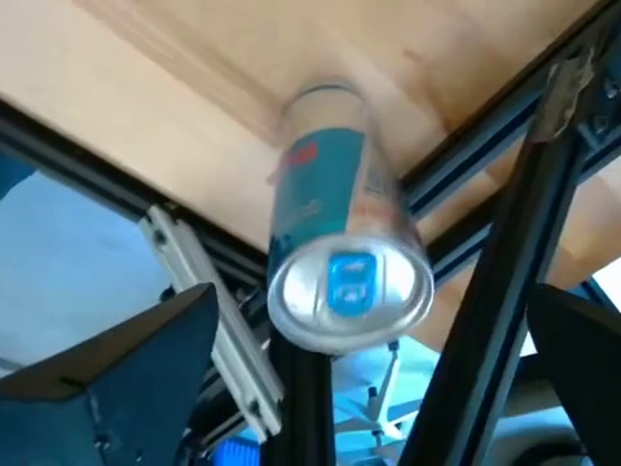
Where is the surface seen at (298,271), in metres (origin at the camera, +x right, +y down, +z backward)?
(-0.003, 0.012, -0.131)

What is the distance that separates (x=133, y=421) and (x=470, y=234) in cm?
23.6

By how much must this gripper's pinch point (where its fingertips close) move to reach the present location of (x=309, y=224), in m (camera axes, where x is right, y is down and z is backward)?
(-0.018, -0.021, -0.023)

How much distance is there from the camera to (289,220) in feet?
0.46

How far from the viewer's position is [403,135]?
0.804ft

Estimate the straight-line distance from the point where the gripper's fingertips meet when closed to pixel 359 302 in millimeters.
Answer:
27

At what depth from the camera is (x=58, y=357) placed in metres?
0.07

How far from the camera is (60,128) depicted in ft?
0.83

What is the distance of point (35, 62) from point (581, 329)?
0.27m

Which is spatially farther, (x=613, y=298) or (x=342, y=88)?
(x=613, y=298)

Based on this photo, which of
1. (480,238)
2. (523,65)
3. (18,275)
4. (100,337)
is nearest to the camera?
(100,337)

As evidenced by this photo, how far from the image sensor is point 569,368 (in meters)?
0.09

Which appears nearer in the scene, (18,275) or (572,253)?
(572,253)

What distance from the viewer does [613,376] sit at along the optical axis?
0.08 meters

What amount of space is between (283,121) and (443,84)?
0.09 meters

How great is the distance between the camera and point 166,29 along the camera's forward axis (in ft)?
0.71

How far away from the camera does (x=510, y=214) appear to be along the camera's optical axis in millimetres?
160

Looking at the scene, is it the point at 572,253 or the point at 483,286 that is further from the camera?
the point at 572,253

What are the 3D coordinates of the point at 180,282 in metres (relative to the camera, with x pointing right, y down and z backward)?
(-0.078, 0.030, -0.264)

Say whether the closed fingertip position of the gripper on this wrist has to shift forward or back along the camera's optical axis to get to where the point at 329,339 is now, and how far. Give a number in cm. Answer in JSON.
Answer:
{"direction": "forward", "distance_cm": 3.7}

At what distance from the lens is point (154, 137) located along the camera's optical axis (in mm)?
254

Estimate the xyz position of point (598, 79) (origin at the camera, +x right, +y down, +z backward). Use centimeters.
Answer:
(12.6, -6.7, -17.5)

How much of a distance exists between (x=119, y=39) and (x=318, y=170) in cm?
14.2

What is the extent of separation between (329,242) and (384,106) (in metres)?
0.14

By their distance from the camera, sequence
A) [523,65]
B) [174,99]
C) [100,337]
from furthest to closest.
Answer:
[174,99], [523,65], [100,337]

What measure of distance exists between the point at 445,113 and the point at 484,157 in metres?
0.03

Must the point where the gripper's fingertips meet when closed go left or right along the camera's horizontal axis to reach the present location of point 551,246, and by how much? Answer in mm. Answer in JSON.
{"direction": "right", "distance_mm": 74}
